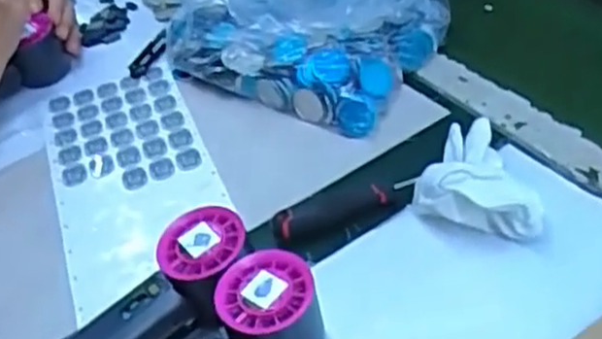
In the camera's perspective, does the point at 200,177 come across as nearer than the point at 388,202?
No

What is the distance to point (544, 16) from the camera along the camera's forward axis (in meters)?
0.746

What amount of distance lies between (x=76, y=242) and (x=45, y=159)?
113 millimetres

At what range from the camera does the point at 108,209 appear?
1.915 ft

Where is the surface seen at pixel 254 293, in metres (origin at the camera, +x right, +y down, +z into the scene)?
(-0.026, 0.070, 0.427)

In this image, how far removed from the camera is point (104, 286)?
531 millimetres

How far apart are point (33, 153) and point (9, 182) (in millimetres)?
40

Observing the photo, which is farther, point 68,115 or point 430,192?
point 68,115

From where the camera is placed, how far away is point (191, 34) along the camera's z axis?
70.6cm

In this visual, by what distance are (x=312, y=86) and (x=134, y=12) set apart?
0.315 meters

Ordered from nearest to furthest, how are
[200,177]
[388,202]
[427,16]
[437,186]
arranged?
[437,186], [388,202], [200,177], [427,16]

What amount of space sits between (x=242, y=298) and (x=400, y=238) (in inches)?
5.38

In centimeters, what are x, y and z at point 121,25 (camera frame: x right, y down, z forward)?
(-20.0, -16.0, 81.7)

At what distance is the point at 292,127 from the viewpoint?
0.641 meters

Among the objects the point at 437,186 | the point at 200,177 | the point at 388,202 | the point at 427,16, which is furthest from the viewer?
the point at 427,16

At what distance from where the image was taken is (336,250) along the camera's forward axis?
513 mm

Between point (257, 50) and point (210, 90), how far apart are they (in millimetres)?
63

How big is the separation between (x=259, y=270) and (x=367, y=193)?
0.404 feet

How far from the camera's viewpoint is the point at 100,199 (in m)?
0.595

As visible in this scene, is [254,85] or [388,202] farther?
[254,85]

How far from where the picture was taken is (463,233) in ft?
1.652

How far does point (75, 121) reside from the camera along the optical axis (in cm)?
68.1

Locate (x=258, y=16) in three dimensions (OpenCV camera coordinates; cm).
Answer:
(-3.8, -13.7, 65.3)
